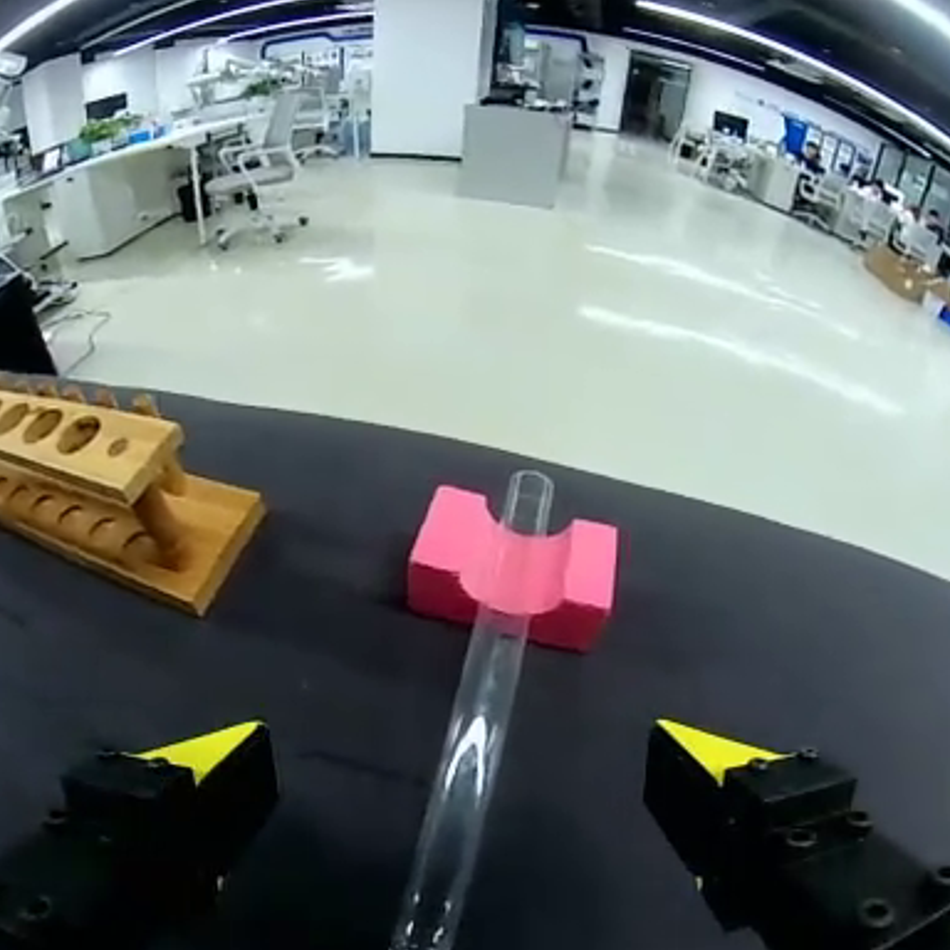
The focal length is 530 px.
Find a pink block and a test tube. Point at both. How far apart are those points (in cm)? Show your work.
Pink block: pixel (552, 577), depth ~ 20.7 cm
Test tube: pixel (483, 706), depth ~ 18.6 cm
Difference in the image plane ~ 5.4 cm
Depth difference = 20.7 - 18.6 = 2.1 cm
Total distance = sqrt(difference in the image plane**2 + depth difference**2) = sqrt(5.4**2 + 2.1**2) = 5.8 cm
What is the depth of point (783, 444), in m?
1.711
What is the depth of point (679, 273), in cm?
262.5
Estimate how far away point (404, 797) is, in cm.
17.6
